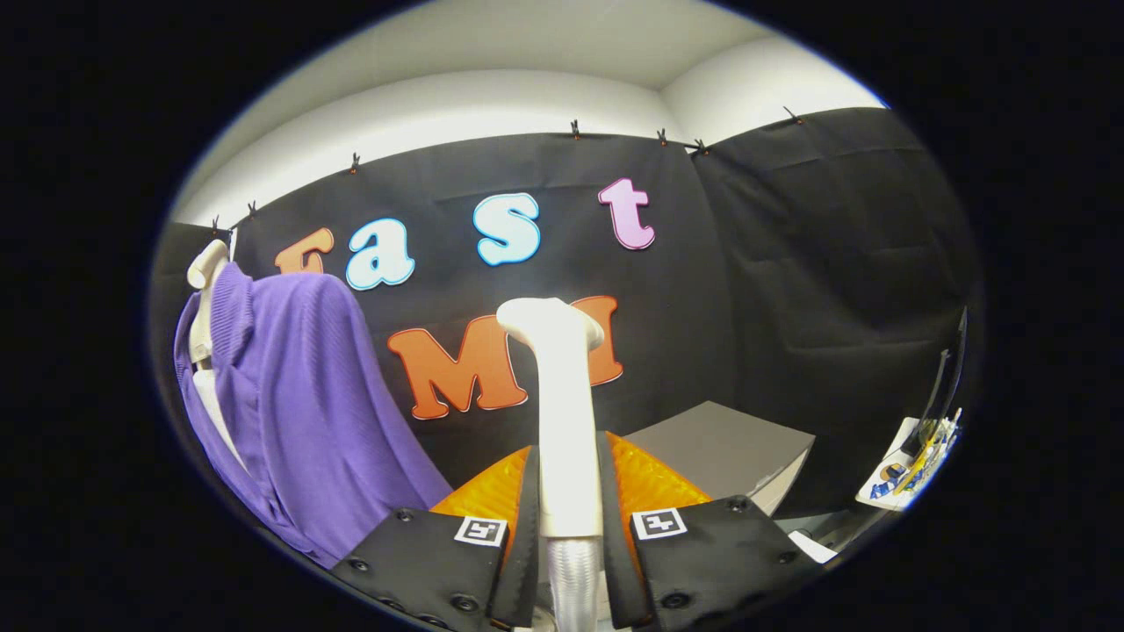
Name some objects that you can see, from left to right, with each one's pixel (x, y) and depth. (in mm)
1. light blue letter: [379, 246], 709 mm
2. orange letter: [483, 356], 810 mm
3. light blue letter: [507, 219], 813 mm
4. orange letter: [603, 367], 922 mm
5. pink letter: [623, 201], 917 mm
6. black curtain: [672, 332], 985 mm
7. gray box: [724, 451], 437 mm

